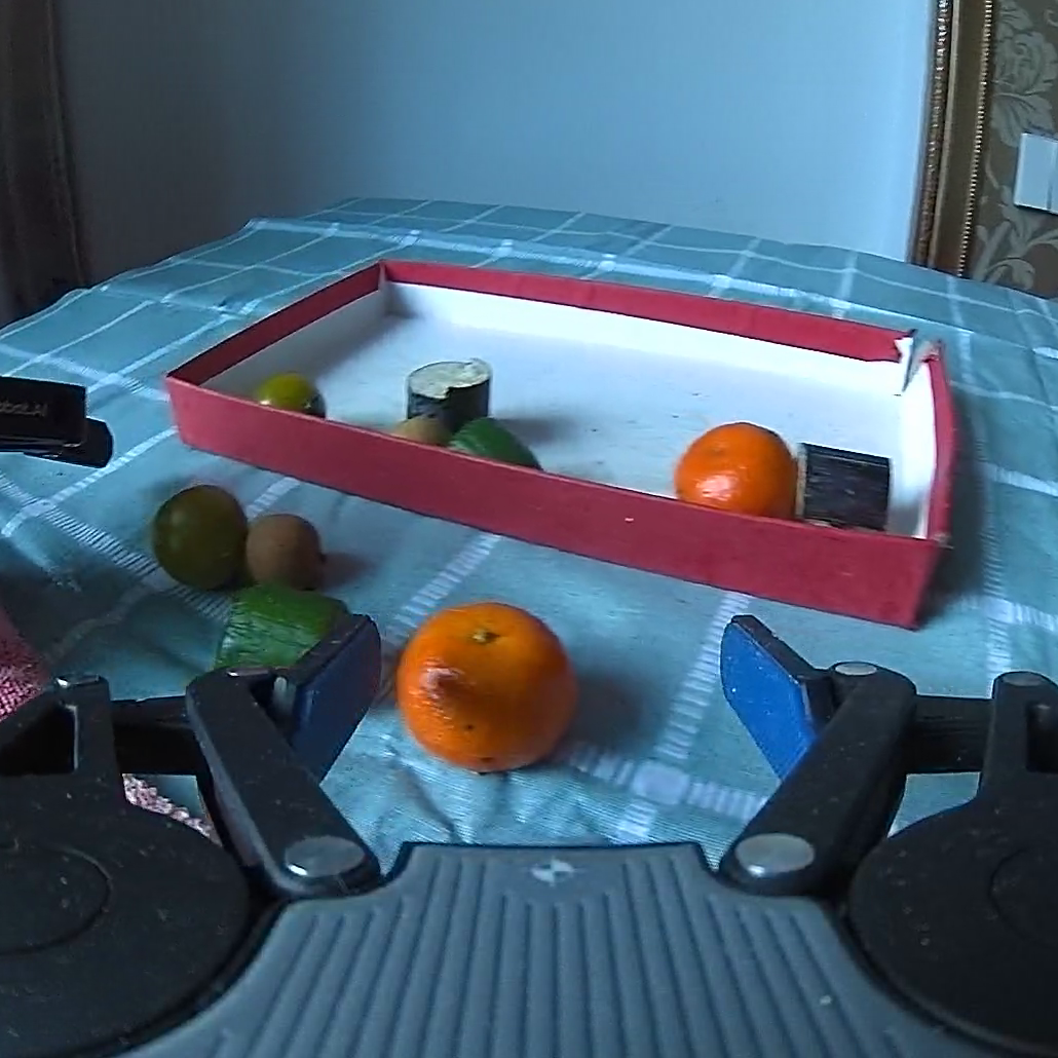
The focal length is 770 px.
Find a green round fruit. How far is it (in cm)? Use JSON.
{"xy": [200, 533], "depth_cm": 22.9}
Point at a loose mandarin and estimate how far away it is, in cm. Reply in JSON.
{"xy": [485, 684], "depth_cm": 17.1}
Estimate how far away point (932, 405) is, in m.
0.322
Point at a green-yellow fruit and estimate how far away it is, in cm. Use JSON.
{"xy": [287, 395], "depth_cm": 30.2}
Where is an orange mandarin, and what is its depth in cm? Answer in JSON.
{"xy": [735, 468], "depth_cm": 25.3}
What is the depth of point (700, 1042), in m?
0.037
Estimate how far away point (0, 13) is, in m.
0.787
